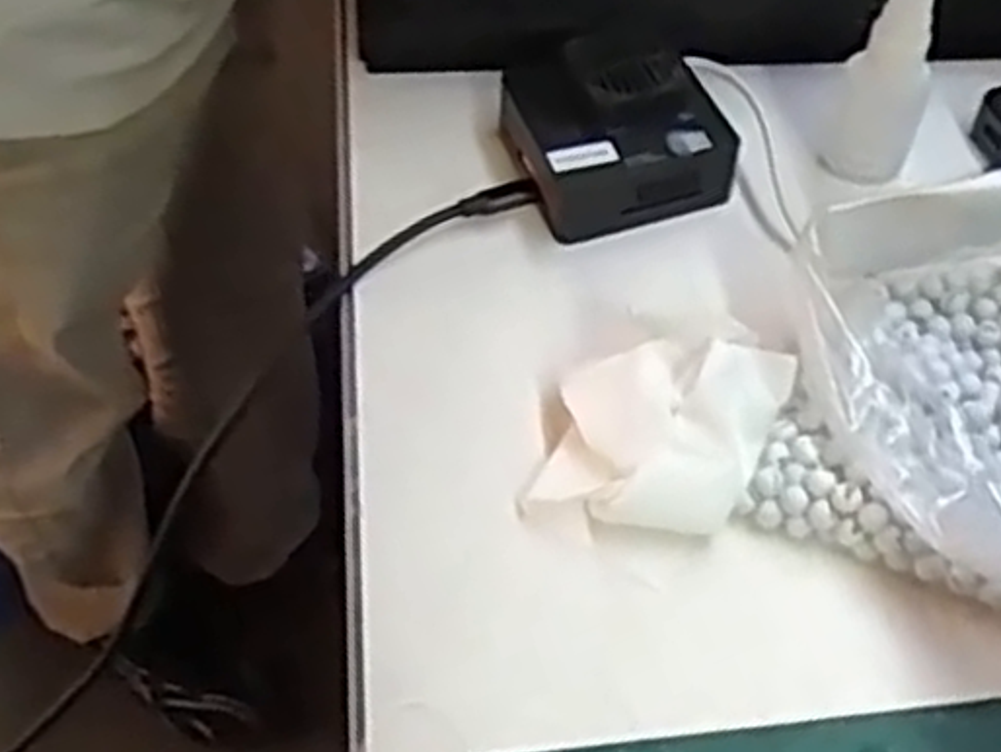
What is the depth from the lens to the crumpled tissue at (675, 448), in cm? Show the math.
Edge pixels: (558, 387), (793, 387)
Real span parallel to the image plane ≈ 7.6 cm
Apparent span = 793 − 558 = 235 px
Focal length ≈ 1340 px
Depth = focal length × real span / apparent span = 1340 × 7.6 / 235 = 43.3 cm
